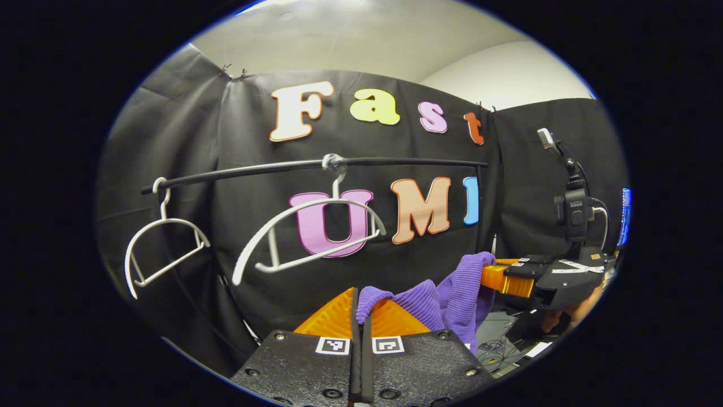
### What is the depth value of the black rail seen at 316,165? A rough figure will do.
Looks like 29 cm.

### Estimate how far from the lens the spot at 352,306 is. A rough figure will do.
It's roughly 10 cm from the lens.

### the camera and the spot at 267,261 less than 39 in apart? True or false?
True.

